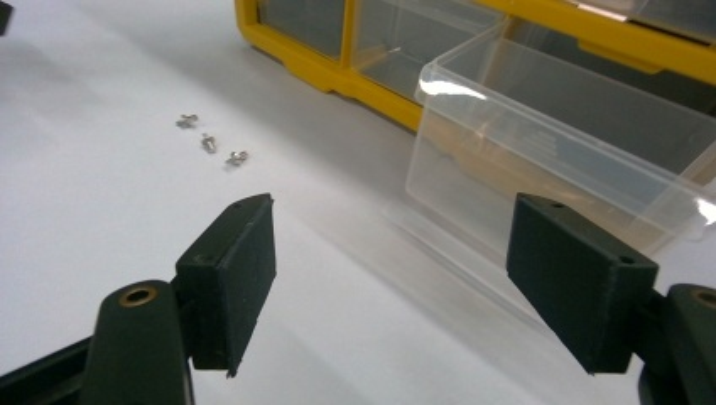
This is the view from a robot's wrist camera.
[INFO] depth of the spot at (x=191, y=313): 6.7 cm
[INFO] distance between the spot at (x=250, y=210) and the spot at (x=330, y=314): 11.3 cm
[INFO] the spot at (x=679, y=223) camera distance: 12.5 cm
